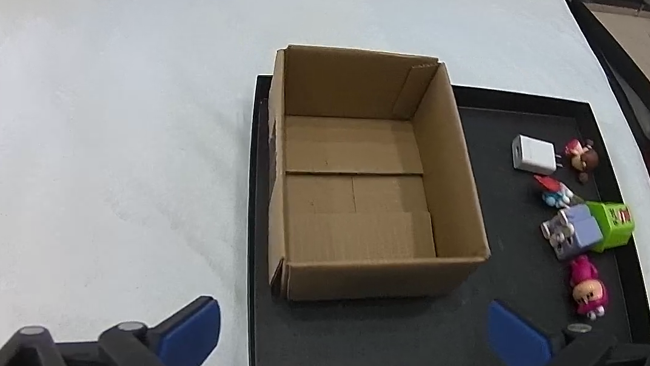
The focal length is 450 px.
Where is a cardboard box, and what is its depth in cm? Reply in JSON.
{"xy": [376, 209], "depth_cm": 42.1}
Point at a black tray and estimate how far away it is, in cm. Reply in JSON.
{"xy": [376, 360], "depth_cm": 36.7}
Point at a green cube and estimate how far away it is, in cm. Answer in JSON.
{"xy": [615, 220], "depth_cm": 42.2}
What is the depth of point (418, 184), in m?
0.439
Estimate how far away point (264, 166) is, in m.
0.434
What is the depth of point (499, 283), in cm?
41.9
